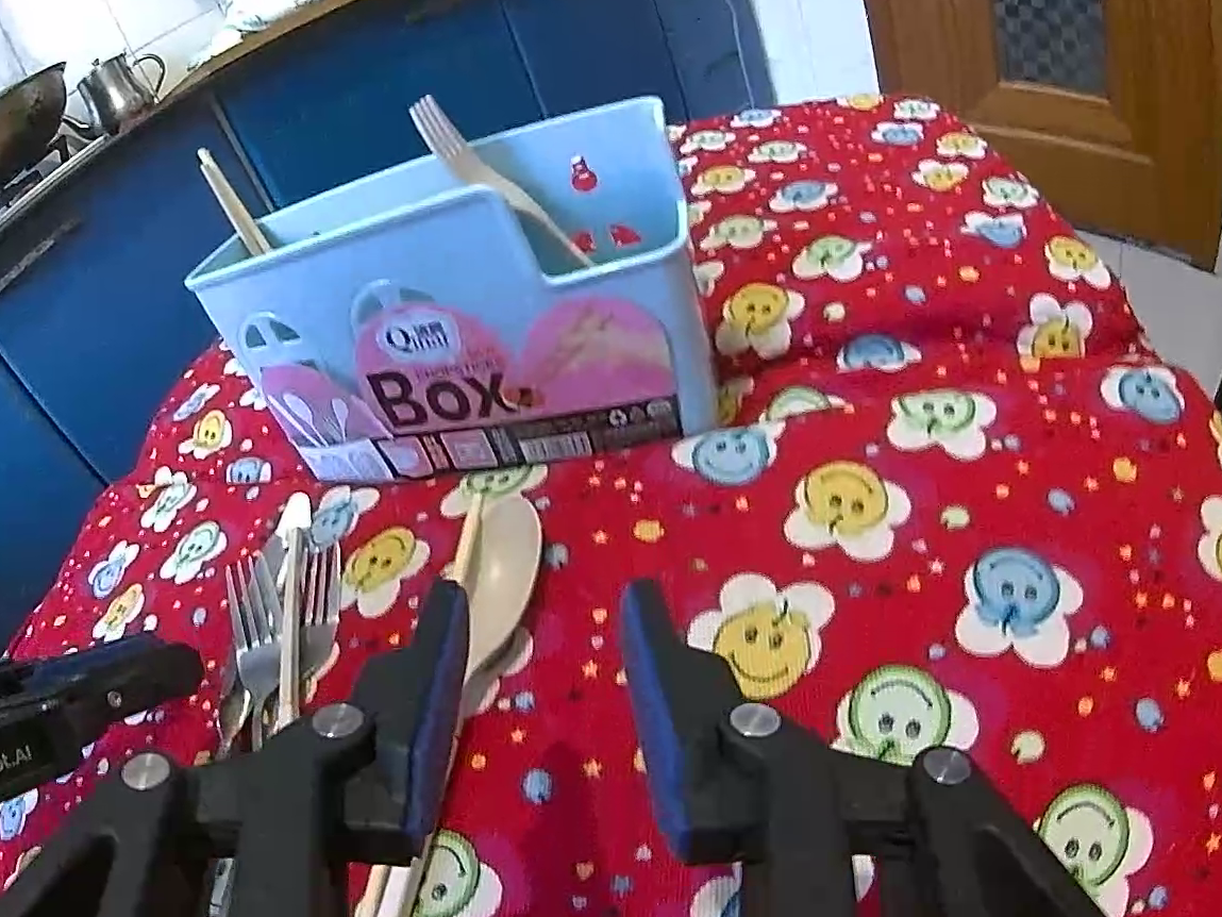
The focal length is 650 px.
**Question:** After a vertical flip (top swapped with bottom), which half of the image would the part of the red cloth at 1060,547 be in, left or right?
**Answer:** right

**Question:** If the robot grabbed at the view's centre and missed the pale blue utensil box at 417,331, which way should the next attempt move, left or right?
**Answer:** left

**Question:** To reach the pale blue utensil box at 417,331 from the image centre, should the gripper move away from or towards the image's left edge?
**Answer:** towards

